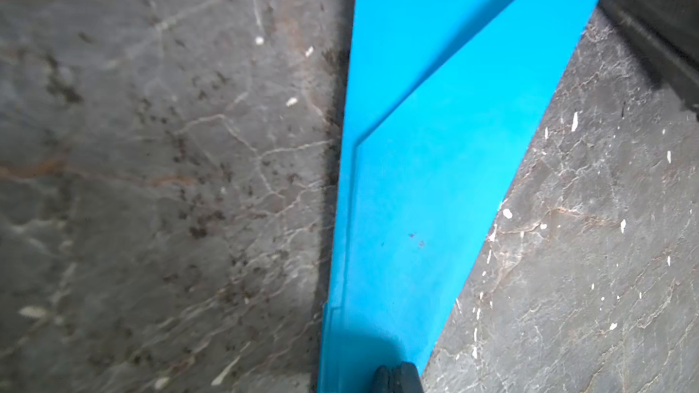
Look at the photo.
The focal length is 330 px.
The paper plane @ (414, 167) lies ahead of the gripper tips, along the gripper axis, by 2 centimetres.
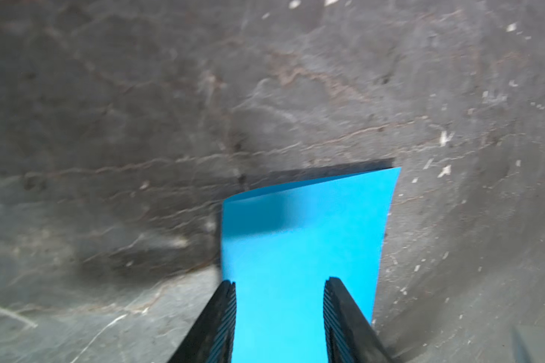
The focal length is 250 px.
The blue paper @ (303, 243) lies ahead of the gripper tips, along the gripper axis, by 3 centimetres.
